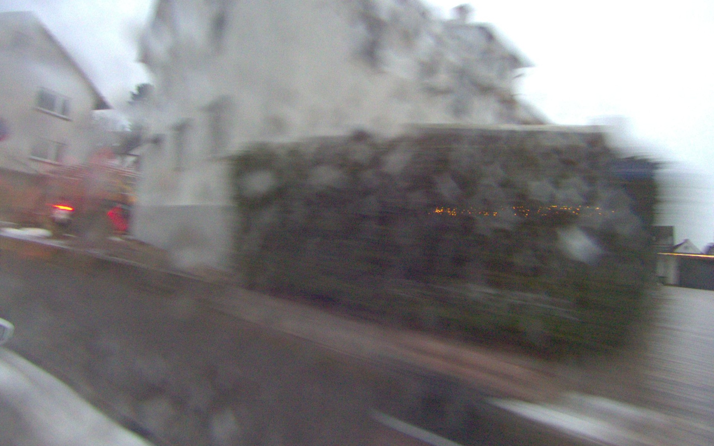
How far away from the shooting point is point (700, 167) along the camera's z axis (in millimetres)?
3303

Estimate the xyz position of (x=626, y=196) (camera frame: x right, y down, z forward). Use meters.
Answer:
(2.69, -0.36, 3.69)

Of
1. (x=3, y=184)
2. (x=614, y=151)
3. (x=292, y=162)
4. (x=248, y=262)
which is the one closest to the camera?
(x=614, y=151)

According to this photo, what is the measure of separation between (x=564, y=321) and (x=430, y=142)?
2096 mm

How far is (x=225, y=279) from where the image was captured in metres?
6.43

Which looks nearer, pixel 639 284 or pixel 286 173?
pixel 639 284

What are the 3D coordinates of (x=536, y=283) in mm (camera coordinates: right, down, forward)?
(1661, 449, 3421)

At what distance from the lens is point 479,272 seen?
12.3 ft

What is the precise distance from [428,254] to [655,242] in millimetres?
2207

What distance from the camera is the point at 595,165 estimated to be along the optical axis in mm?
3459

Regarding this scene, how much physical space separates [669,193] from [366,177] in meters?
3.08

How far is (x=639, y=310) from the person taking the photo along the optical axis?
362cm

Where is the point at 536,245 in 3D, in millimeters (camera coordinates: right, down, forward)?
(1804, 120, 3731)

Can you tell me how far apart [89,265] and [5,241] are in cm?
342

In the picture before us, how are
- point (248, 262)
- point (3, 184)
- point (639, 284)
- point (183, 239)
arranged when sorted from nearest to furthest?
point (639, 284) < point (248, 262) < point (183, 239) < point (3, 184)

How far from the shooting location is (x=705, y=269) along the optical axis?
95.2 feet

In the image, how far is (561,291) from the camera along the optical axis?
337cm

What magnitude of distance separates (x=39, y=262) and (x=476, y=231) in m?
8.60

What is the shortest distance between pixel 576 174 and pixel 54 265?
8.96 metres

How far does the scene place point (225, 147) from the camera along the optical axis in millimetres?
7482

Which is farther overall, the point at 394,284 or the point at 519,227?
the point at 394,284

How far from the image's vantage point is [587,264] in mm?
3353

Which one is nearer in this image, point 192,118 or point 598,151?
point 598,151
